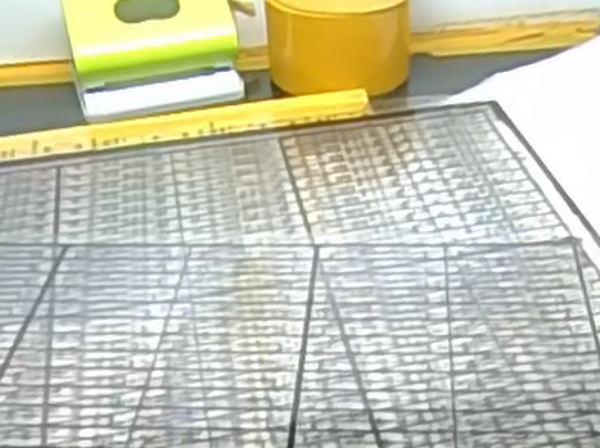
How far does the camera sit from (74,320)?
0.433m

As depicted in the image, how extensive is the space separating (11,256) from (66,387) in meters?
0.110

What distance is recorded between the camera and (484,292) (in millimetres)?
432

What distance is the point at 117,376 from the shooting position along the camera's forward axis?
399 mm

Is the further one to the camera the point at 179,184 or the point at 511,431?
the point at 179,184

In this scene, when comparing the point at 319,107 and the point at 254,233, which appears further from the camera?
the point at 319,107

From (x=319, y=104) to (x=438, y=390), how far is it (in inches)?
10.27

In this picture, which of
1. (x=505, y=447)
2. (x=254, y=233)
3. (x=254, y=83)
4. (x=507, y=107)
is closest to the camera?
(x=505, y=447)

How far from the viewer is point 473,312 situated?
421 millimetres

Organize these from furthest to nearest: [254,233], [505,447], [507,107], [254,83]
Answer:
[254,83]
[507,107]
[254,233]
[505,447]

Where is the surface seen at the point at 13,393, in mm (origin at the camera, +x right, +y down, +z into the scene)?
(-114, 68, 394)

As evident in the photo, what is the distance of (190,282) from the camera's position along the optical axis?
0.454m

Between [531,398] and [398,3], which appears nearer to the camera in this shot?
[531,398]

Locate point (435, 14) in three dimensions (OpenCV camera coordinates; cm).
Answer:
(9.8, -15.1, 70.3)

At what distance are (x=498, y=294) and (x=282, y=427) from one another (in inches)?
4.81

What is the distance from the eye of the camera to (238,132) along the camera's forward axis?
57.6 cm

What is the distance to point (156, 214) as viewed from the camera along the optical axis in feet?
1.658

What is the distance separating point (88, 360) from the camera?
1.342ft

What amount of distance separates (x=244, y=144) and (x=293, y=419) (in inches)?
8.88

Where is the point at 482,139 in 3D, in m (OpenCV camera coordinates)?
(0.104, -0.048, 0.552)

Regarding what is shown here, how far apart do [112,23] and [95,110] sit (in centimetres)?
5.4

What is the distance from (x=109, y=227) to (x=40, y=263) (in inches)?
1.63

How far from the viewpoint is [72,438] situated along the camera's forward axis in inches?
14.62
